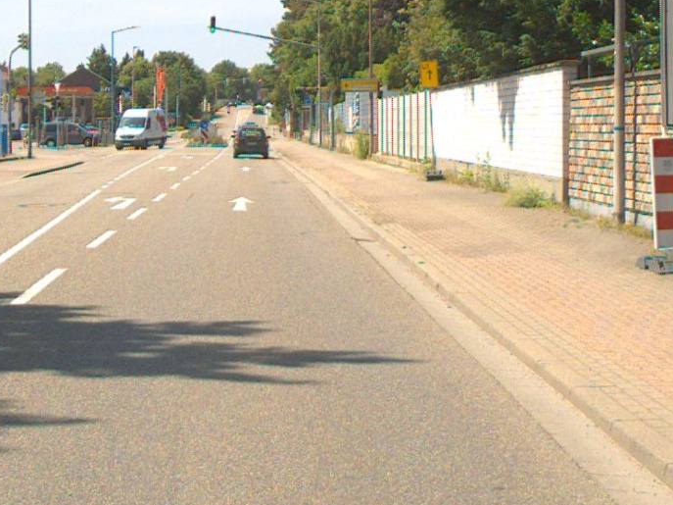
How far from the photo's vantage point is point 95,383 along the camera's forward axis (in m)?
9.27

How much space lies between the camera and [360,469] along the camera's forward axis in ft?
23.5

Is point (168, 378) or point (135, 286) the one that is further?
point (135, 286)

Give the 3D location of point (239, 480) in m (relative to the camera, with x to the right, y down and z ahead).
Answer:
(-0.42, 0.94, 6.92)

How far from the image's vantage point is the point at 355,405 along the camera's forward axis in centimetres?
880

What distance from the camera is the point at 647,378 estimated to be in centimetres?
936

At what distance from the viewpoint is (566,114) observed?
2612 cm

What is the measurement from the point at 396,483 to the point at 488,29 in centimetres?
2451

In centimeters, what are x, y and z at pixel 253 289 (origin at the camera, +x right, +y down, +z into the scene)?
(-78, 33, 1480)

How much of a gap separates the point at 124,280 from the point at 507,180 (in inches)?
673

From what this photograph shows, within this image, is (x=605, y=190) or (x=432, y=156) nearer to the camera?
(x=605, y=190)

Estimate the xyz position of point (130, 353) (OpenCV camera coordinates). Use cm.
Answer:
(-136, 64, 1052)

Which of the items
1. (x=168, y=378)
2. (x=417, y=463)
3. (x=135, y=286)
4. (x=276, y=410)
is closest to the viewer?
(x=417, y=463)

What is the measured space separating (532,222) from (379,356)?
41.7 ft

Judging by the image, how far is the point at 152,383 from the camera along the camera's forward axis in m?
9.31

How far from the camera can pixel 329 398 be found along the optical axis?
8906mm

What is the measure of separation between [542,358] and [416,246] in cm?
909

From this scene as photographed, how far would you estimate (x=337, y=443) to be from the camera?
768 centimetres

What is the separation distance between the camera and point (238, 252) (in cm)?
1913

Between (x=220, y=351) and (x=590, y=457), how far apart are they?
3.73 m

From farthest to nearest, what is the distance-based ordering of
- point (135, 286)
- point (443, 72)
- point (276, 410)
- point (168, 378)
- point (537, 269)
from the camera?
point (443, 72) > point (537, 269) > point (135, 286) > point (168, 378) > point (276, 410)

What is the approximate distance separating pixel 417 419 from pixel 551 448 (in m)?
0.88

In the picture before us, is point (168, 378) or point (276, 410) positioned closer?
point (276, 410)
